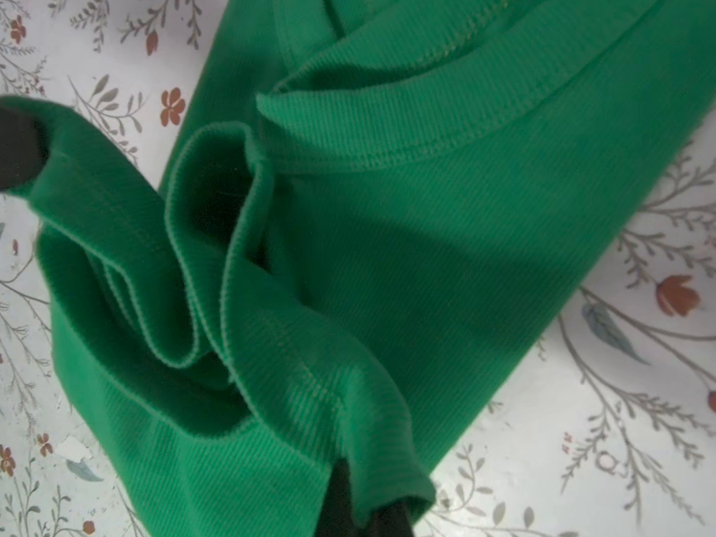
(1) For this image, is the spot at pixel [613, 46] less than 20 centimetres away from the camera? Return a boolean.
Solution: true
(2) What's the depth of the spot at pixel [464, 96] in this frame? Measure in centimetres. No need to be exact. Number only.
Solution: 12
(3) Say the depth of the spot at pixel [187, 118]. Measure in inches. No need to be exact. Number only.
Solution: 7
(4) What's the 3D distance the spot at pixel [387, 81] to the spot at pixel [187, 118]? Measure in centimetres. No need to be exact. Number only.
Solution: 9
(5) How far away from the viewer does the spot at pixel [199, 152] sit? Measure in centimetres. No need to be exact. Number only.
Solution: 12
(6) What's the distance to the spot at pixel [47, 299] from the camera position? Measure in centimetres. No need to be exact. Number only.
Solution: 24
